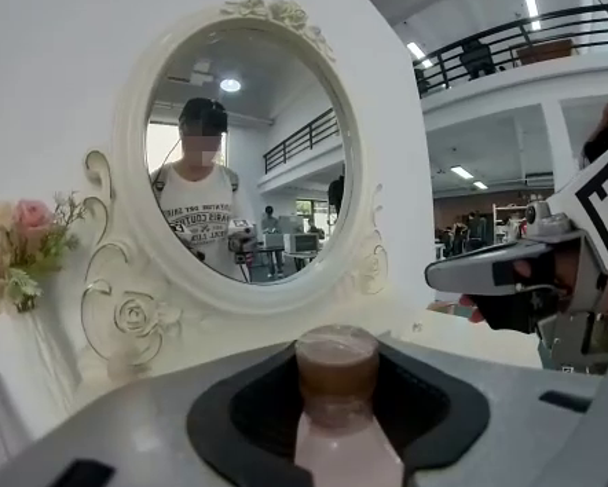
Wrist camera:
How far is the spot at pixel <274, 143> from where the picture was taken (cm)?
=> 43
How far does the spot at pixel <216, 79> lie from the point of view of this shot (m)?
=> 0.34
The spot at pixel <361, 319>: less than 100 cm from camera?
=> Yes
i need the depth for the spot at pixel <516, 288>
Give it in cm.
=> 11
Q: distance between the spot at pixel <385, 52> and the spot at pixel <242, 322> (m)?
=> 1.07
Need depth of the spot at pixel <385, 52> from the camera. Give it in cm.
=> 63
